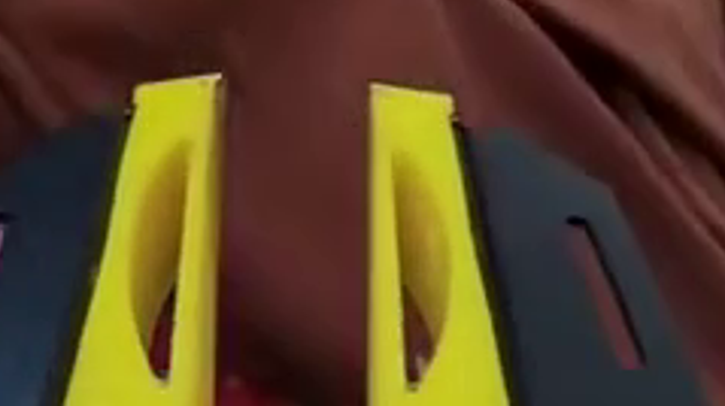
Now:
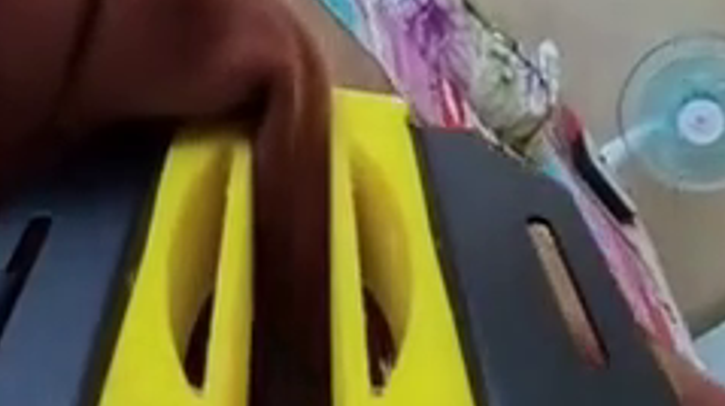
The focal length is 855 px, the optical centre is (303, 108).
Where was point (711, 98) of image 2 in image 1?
out of view
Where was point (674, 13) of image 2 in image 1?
out of view
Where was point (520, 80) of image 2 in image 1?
out of view
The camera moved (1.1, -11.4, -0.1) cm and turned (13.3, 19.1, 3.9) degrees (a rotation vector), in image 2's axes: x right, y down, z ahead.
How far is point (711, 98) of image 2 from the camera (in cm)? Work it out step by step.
Match in image 1: out of view, so can't triangulate
Depth: about 193.0 cm
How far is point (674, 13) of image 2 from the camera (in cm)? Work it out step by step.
Match in image 1: out of view, so can't triangulate
Depth: about 214.8 cm
